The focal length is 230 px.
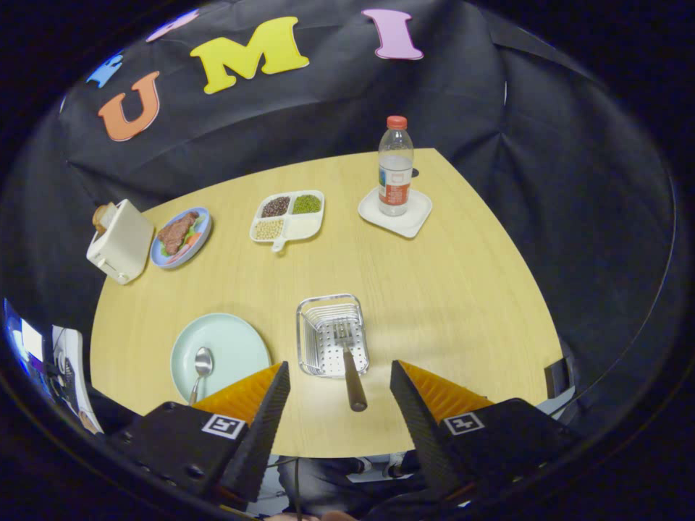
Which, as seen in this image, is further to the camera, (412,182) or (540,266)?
(540,266)

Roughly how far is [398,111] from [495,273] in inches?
25.80

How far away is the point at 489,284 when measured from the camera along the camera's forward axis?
1.119ft

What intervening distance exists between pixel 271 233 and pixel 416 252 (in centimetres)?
28.2

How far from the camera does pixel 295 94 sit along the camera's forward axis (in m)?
0.518

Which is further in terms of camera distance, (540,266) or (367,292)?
(540,266)

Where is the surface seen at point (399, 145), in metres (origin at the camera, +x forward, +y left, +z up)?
(0.313, -0.081, 0.203)

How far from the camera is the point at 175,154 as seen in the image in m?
0.572

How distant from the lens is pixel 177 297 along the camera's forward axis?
0.395 m

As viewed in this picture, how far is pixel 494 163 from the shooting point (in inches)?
28.78

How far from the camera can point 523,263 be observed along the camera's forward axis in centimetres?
35.3

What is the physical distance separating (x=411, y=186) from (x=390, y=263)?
0.249 m

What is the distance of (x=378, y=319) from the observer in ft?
1.094

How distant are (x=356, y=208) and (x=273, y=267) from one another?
22.1 centimetres

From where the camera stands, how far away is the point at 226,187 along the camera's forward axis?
0.613 m

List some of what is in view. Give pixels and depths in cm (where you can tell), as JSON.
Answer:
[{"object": "shiny spoon", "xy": [201, 369], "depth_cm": 28.3}, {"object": "square wire holder", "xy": [331, 333]}, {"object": "wooden table", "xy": [439, 290], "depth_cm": 34.9}, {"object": "fork", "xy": [349, 361]}, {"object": "round pale-green plate", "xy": [234, 340], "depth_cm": 32.1}]

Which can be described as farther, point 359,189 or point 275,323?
point 359,189

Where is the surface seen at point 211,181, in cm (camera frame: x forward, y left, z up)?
(71.8, 50.6, 34.1)
